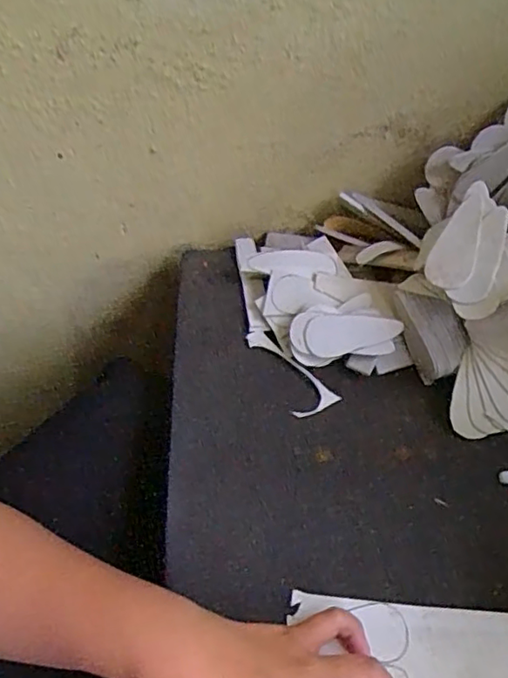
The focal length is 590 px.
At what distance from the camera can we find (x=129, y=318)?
2.024 ft

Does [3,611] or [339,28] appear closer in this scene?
[3,611]

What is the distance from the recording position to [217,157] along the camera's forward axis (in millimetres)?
467

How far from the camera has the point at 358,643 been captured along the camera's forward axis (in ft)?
1.075

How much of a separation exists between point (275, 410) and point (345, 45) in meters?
0.255

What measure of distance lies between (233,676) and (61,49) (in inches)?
15.45

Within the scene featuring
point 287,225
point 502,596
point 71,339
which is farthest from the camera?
point 71,339

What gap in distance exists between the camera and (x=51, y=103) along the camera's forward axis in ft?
1.402

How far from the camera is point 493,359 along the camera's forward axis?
0.413 m

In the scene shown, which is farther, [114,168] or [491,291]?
[114,168]

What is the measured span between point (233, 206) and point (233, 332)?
11.8 centimetres

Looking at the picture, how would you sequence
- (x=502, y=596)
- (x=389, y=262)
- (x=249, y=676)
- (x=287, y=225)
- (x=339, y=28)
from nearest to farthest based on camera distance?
(x=249, y=676)
(x=502, y=596)
(x=339, y=28)
(x=389, y=262)
(x=287, y=225)

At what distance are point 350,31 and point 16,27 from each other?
0.703ft

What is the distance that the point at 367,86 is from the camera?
0.431 m

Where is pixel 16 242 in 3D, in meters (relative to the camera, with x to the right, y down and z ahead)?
(-0.206, -0.083, 0.519)

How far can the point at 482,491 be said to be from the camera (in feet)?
1.290

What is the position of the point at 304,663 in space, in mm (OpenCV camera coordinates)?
(27, 175, 309)

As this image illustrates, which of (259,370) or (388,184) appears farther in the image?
(388,184)

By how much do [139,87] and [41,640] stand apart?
1.172ft

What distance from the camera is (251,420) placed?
16.39 inches

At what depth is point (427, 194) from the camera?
0.467 m

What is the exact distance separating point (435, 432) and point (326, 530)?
4.29 inches

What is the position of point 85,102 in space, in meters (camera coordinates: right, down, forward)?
(-0.120, -0.168, 0.428)
